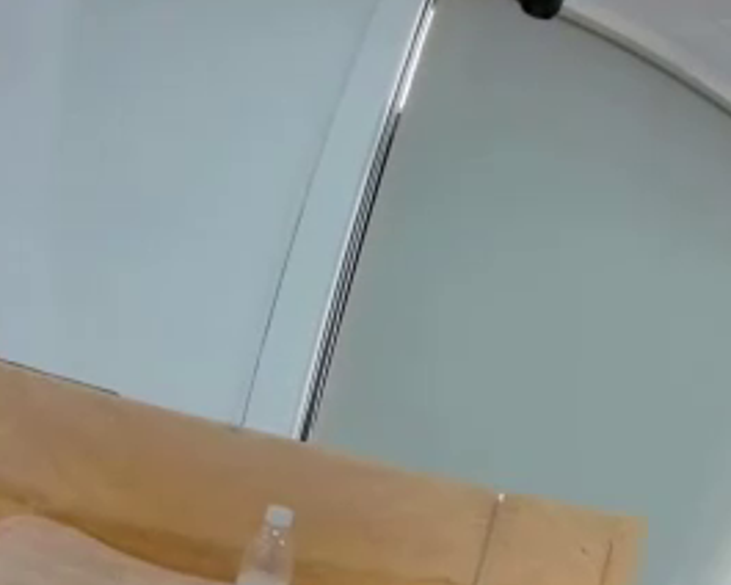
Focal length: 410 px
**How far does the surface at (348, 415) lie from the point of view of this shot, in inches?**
The camera is 38 in from the surface at (348, 415).

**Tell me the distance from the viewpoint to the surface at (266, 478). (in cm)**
Around 71 cm.

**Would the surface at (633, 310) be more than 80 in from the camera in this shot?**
No.

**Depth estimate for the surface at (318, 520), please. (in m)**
Close to 0.70 m.

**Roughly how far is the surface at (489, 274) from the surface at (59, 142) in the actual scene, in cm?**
About 112 cm.

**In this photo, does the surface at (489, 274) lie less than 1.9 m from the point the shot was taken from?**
Yes.

